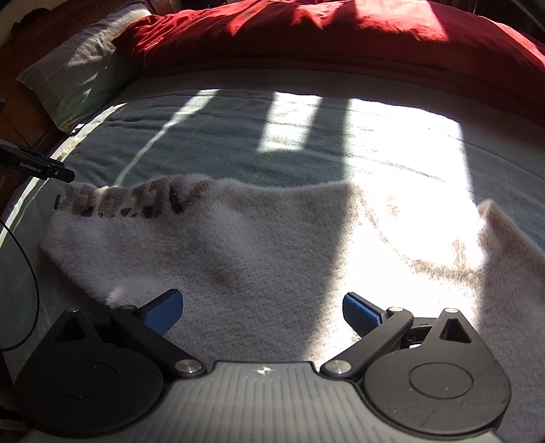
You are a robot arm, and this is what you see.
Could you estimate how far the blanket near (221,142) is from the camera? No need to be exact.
About 362 millimeters

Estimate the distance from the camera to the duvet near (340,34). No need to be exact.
About 367 millimeters

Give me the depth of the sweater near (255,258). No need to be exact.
About 226 millimeters

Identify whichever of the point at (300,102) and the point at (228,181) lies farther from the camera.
The point at (300,102)

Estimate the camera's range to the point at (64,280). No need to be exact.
About 282 millimeters

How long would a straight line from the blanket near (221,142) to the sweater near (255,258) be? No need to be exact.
About 217 millimeters

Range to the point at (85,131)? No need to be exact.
About 624 millimeters

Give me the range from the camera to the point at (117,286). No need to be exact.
About 239 millimeters

